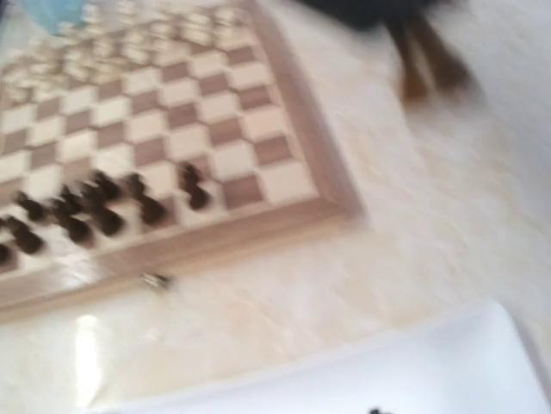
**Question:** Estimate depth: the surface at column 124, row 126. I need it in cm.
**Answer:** Approximately 35.4 cm.

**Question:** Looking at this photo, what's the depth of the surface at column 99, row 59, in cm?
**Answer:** Depth: 40.6 cm.

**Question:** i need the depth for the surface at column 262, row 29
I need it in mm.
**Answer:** About 411 mm.

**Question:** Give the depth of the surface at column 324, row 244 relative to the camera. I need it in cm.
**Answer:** It's 31.3 cm away.

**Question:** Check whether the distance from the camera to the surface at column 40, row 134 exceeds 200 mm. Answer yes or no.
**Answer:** Yes.

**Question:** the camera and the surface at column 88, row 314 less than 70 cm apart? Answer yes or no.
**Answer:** Yes.

